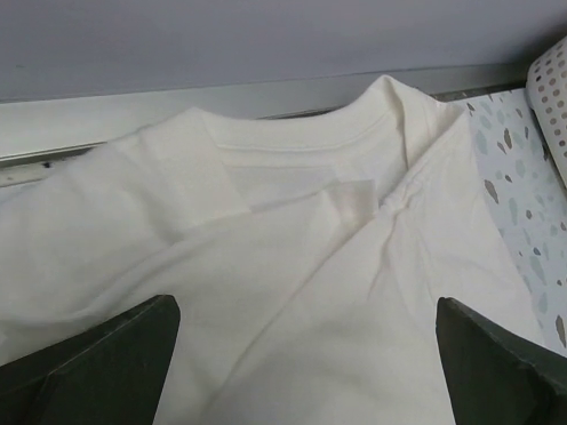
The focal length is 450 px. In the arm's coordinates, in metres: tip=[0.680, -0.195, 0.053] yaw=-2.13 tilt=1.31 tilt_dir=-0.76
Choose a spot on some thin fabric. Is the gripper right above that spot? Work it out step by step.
Thin fabric: pixel (305, 240)
Going straight down, the gripper lands at: (244, 325)
Gap right in the image ≈ 0.025 m
Gap up in the image ≈ 0.041 m
Image right, in the arm's axes = (cos(yaw), sin(yaw)) = (cos(-2.13), sin(-2.13)) = (-0.531, -0.848)
Image up, in the arm's axes = (-sin(yaw), cos(yaw)) = (0.848, -0.531)
Move = gap right × image right + gap up × image up = 0.025 × (-0.531, -0.848) + 0.041 × (0.848, -0.531) = (0.021, -0.043) m
Goal = tip + move = (0.680, -0.195) + (0.021, -0.043) = (0.701, -0.238) m
Distance to move = √(0.021² + (-0.043)²) = 0.048 m
Lined up (within 0.02 m)? 0.048 ≥ 0.02, so no
